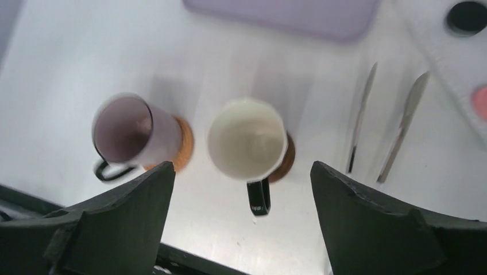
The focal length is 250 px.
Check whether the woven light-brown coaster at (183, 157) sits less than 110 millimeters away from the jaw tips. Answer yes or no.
No.
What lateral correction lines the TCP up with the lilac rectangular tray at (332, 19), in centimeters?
Right 12.8 centimeters.
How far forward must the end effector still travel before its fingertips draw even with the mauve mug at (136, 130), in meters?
Approx. 0.178 meters.
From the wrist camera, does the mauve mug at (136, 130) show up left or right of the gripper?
Left.
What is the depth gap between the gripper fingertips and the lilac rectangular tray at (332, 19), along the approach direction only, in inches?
Approx. 10.9 inches.
